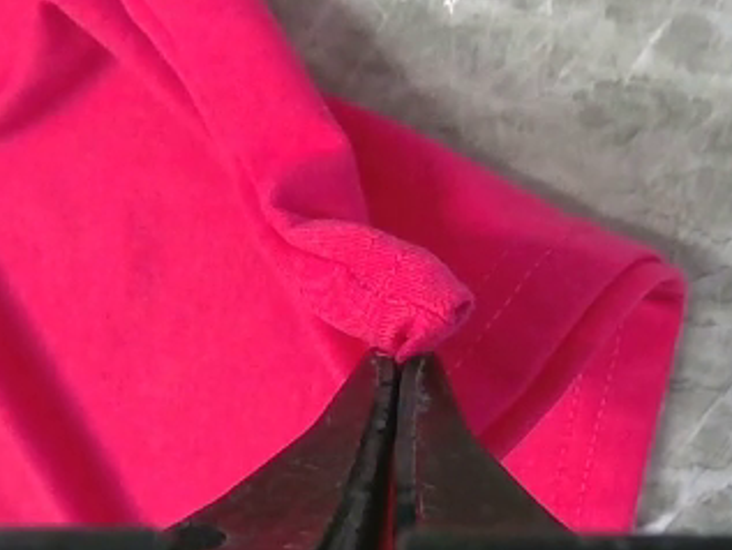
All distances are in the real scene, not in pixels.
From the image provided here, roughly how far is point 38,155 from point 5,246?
29 millimetres

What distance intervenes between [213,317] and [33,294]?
0.057 meters

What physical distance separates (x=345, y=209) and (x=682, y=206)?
0.075 m

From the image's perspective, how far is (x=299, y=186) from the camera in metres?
0.175

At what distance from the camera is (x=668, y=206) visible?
0.195 m

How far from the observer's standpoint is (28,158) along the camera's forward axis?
250 mm

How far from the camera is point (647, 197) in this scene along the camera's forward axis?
0.644 ft

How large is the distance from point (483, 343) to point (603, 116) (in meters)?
0.057

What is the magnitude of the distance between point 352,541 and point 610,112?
0.142 meters

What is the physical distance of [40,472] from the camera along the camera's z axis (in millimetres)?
264

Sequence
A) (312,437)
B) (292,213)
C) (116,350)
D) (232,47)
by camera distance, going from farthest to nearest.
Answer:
(116,350)
(232,47)
(292,213)
(312,437)

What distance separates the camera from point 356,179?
0.599ft

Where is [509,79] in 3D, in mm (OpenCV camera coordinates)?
(32, -44, 202)

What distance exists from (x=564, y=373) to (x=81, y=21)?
141 millimetres

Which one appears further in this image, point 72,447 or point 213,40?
point 72,447

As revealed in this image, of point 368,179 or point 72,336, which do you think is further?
point 72,336

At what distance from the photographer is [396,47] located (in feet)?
0.687

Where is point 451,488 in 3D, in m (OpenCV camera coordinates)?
(0.008, 0.021, 0.089)

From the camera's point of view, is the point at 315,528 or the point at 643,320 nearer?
the point at 315,528

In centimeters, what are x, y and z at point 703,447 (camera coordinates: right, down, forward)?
(7.8, 4.0, 20.5)

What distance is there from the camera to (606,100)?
0.195 meters

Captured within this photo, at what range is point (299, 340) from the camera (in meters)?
0.231

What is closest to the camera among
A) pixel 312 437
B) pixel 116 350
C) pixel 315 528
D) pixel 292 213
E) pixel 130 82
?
pixel 315 528
